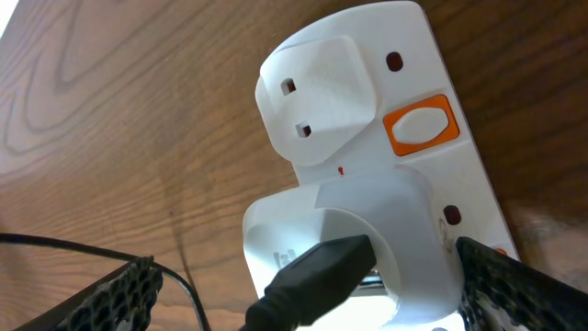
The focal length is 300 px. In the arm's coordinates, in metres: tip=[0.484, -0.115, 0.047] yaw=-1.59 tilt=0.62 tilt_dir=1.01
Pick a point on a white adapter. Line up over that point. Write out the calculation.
White adapter: at (360, 108)
Where the gripper would land: (290, 273)
Offset right in the picture ≈ 0.012 m
Offset up in the picture ≈ 0.052 m
Picture right, in the arm's axes = (cos(yaw), sin(yaw)) = (cos(-1.59), sin(-1.59)) = (-0.019, -1.000)
Picture up, in the arm's axes = (-sin(yaw), cos(yaw)) = (1.000, -0.019)
Move = offset right × picture right + offset up × picture up = 0.012 × (-0.019, -1.000) + 0.052 × (1.000, -0.019) = (0.052, -0.013) m
New position = tip + move = (0.484, -0.115) + (0.052, -0.013) = (0.536, -0.128) m
Distance to move = √(0.052² + (-0.013)²) = 0.054 m
Already lined up (within 0.02 m)? 0.054 ≥ 0.02, so no
